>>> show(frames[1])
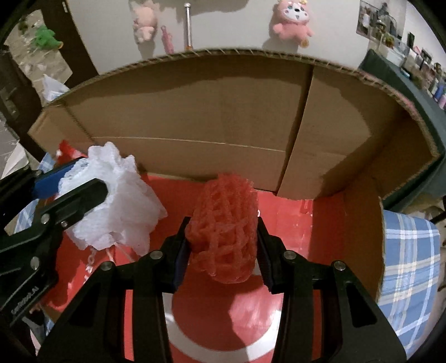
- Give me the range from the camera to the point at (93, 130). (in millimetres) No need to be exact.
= 141
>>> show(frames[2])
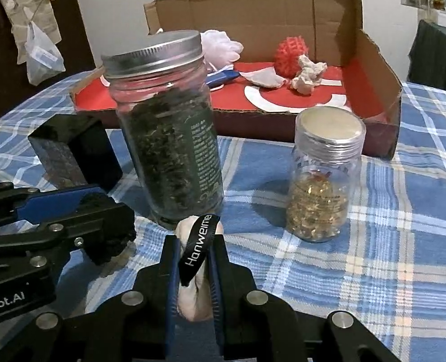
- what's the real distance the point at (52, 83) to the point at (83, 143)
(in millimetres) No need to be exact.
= 1433
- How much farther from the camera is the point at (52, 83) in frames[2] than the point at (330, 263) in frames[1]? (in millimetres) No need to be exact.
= 1138
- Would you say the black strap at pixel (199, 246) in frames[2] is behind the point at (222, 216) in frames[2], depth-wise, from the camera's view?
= Nope
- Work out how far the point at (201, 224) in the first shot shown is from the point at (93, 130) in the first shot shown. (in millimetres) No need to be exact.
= 155
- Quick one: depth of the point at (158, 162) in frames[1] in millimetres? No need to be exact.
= 173
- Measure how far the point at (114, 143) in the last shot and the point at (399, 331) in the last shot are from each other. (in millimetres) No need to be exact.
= 306
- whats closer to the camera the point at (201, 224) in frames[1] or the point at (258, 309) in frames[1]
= point at (201, 224) in frames[1]
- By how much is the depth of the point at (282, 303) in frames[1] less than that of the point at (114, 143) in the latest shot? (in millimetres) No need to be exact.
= 163
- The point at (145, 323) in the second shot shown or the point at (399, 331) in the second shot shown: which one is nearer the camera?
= point at (145, 323) in the second shot shown
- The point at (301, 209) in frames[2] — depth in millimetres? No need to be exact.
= 169
